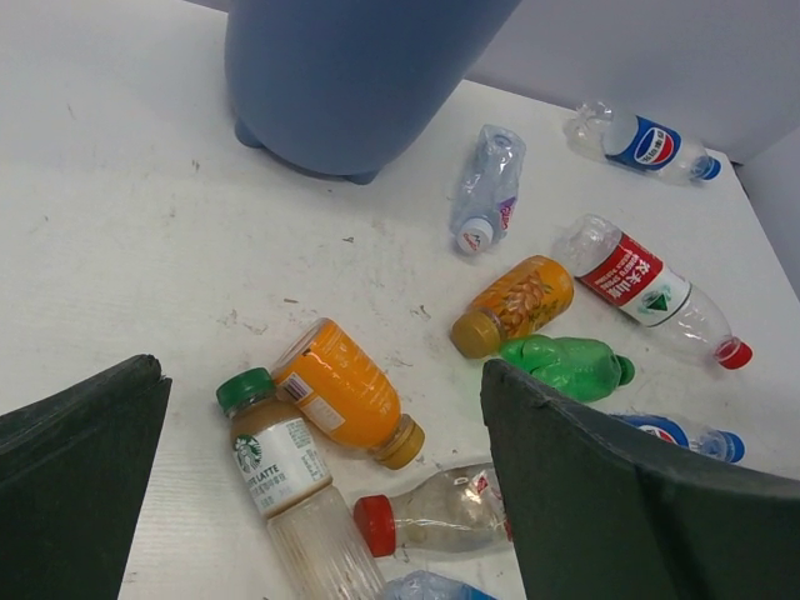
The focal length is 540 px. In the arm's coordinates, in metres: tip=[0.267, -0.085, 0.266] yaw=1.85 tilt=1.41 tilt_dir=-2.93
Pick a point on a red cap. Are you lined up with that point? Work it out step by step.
Red cap: pixel (373, 511)
Where the gripper would land if it went straight down: (200, 508)
Gap right in the image: about 0.110 m
Gap up in the image: about 0.000 m
Image right, in the arm's axes = (cos(yaw), sin(yaw)) = (cos(1.85), sin(1.85)) = (-0.276, 0.961)
Image up, in the arm's axes = (-sin(yaw), cos(yaw)) = (-0.961, -0.276)
Move = gap right * image right + gap up * image up = 0.110 * (-0.276, 0.961) + 0.000 * (-0.961, -0.276) = (-0.030, 0.106) m
Goal = tip + move = (0.267, -0.085) + (-0.030, 0.106) = (0.237, 0.021) m
Distance to move = sqrt((-0.030)^2 + 0.106^2) = 0.110 m
Lined up (within 0.02 m)? 0.110 >= 0.02, so no
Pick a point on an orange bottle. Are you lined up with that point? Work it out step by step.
Orange bottle: pixel (324, 374)
Where the gripper would land if it went straight down: (200, 508)
Gap right in the image: about 0.065 m
Gap up in the image: about 0.083 m
Image right, in the arm's axes = (cos(yaw), sin(yaw)) = (cos(1.85), sin(1.85)) = (-0.276, 0.961)
Image up, in the arm's axes = (-sin(yaw), cos(yaw)) = (-0.961, -0.276)
Move = gap right * image right + gap up * image up = 0.065 * (-0.276, 0.961) + 0.083 * (-0.961, -0.276) = (-0.098, 0.040) m
Goal = tip + move = (0.267, -0.085) + (-0.098, 0.040) = (0.169, -0.045) m
Distance to move = sqrt((-0.098)^2 + 0.040^2) = 0.106 m
Lined up (within 0.02 m)? 0.106 >= 0.02, so no
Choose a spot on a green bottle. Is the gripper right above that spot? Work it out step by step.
Green bottle: pixel (574, 363)
Where the gripper would land if it went straight down: (200, 508)
Gap right in the image: about 0.285 m
Gap up in the image: about 0.124 m
Image right, in the arm's axes = (cos(yaw), sin(yaw)) = (cos(1.85), sin(1.85)) = (-0.276, 0.961)
Image up, in the arm's axes = (-sin(yaw), cos(yaw)) = (-0.961, -0.276)
Move = gap right * image right + gap up * image up = 0.285 * (-0.276, 0.961) + 0.124 * (-0.961, -0.276) = (-0.198, 0.240) m
Goal = tip + move = (0.267, -0.085) + (-0.198, 0.240) = (0.069, 0.155) m
Distance to move = sqrt((-0.198)^2 + 0.240^2) = 0.311 m
Lined up (within 0.02 m)? 0.311 >= 0.02, so no
